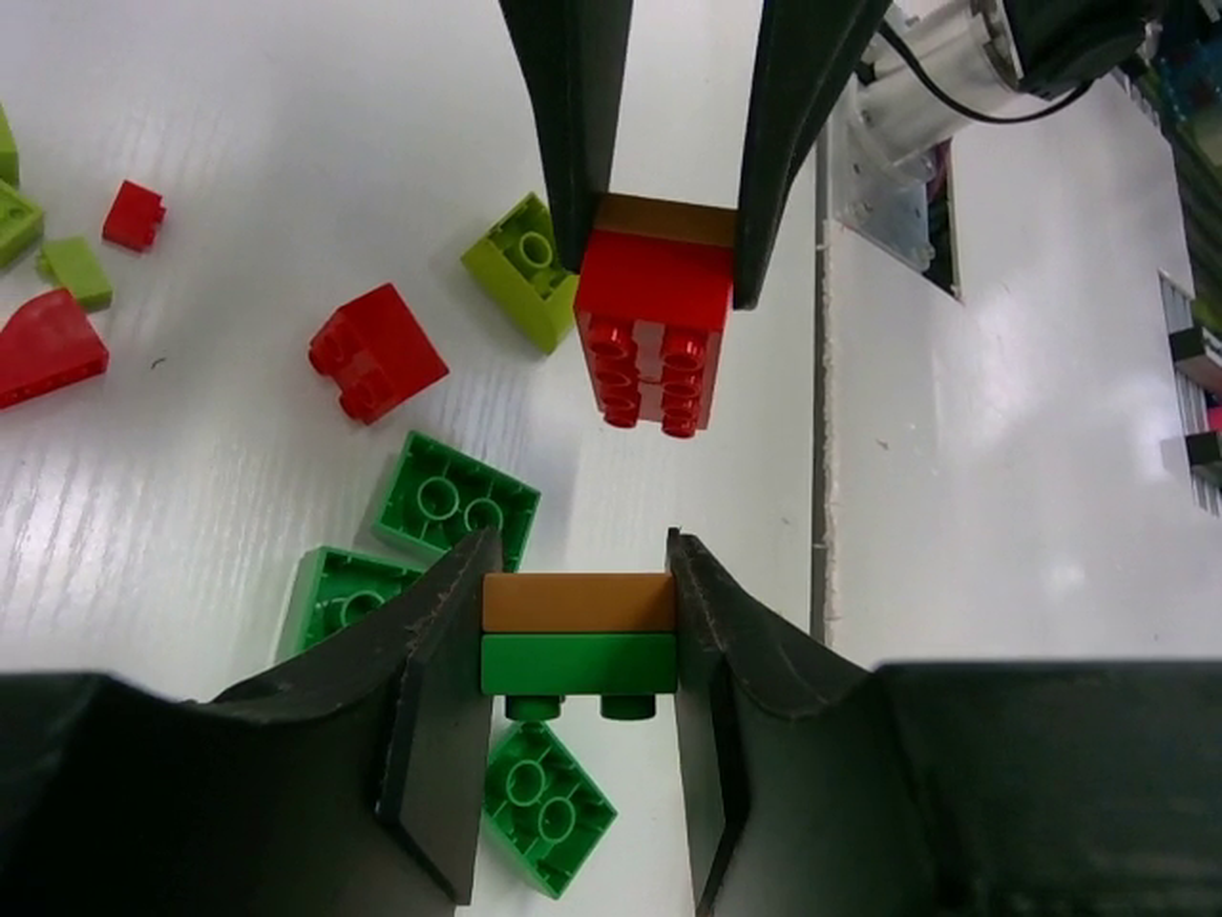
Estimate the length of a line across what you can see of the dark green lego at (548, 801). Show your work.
Real size: about 3.2 cm
Edge pixels: (503, 840), (585, 772)
Size in pixels = sqrt((585 - 503)^2 + (840 - 772)^2) = 107 px
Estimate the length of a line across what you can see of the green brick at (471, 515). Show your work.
Real size: about 4.6 cm
Edge pixels: (389, 482), (525, 538)
Size in pixels = sqrt((525 - 389)^2 + (538 - 482)^2) = 147 px
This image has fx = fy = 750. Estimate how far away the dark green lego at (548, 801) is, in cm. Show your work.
Depth = focal length * real size / size in pixels = 750 * 3.2 / 107 = 22.4 cm
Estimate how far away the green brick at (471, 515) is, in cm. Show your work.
Depth = focal length * real size / size in pixels = 750 * 4.6 / 147 = 23.5 cm
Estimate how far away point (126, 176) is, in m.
0.210
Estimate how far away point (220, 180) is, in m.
0.225
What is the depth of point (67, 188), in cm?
20.1
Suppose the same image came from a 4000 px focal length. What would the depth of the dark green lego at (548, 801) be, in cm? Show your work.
Depth = focal length * real size / size in pixels = 4000 * 3.2 / 107 = 119.6 cm
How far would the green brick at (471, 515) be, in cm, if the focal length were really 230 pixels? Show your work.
Depth = focal length * real size / size in pixels = 230 * 4.6 / 147 = 7.2 cm
